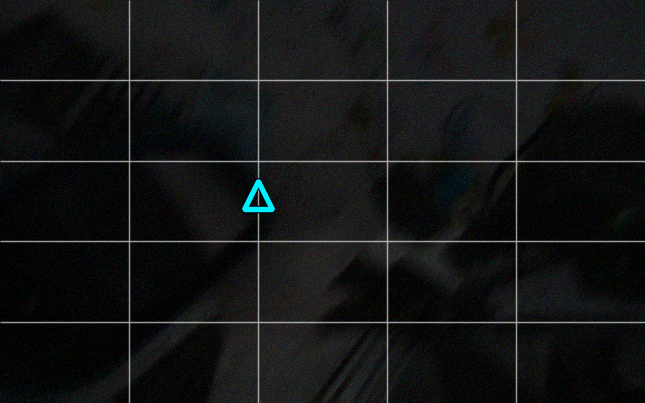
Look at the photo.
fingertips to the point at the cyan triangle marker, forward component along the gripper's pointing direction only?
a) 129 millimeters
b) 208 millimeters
b)
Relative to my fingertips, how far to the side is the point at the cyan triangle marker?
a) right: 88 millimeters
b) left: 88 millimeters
b)
